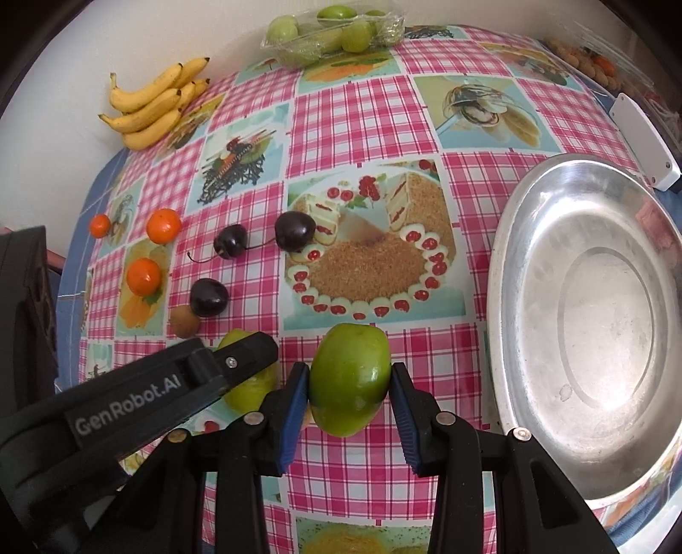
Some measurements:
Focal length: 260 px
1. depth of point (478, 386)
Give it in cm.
12.9
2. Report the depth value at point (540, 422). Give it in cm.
11.1
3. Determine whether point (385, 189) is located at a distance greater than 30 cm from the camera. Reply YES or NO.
NO
